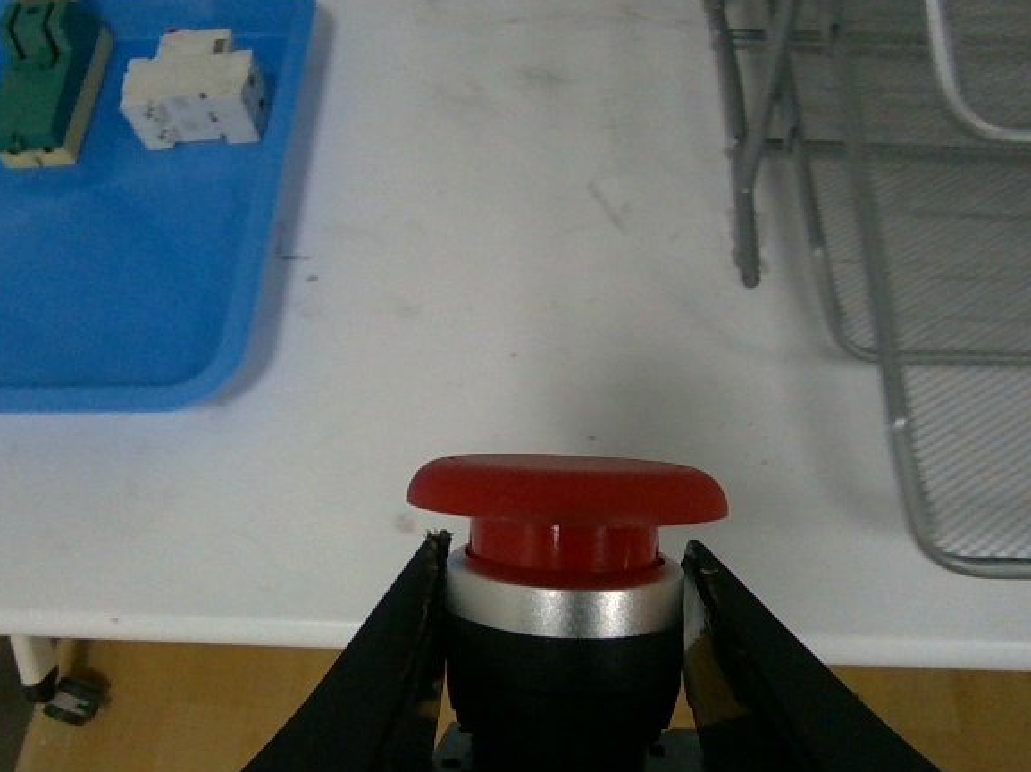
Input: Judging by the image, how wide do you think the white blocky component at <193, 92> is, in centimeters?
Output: 8.6 cm
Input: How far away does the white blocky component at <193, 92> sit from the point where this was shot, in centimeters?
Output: 43.9 cm
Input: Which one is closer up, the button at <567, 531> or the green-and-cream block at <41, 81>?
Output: The button
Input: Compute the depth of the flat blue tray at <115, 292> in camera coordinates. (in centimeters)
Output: 42.2 cm
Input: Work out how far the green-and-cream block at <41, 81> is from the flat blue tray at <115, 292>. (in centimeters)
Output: 16.7 cm
